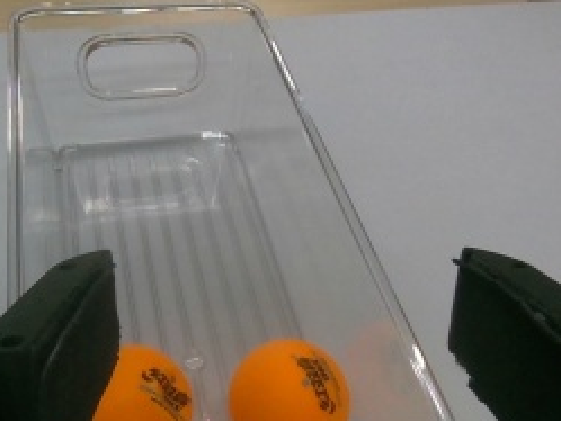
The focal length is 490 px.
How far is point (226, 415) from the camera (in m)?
0.184
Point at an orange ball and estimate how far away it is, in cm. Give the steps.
Position in the image: (287, 386)
Endpoints: (230, 401), (348, 401)
Size in the image = 348 - 230 = 118 px
Physical size ~ 3.7 cm
Distance from the camera = focal length * physical size / size in the image = 490 * 3.7 / 118 = 15.4 cm
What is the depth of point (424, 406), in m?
0.194
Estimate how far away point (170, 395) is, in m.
0.146
